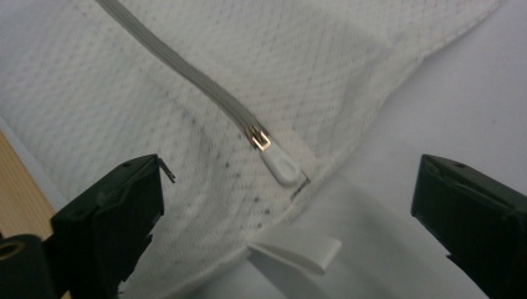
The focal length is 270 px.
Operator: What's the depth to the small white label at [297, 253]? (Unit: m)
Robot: 0.100 m.
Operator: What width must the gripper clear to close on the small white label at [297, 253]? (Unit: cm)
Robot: 1.3 cm.
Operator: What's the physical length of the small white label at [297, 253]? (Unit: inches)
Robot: 1.2 in.
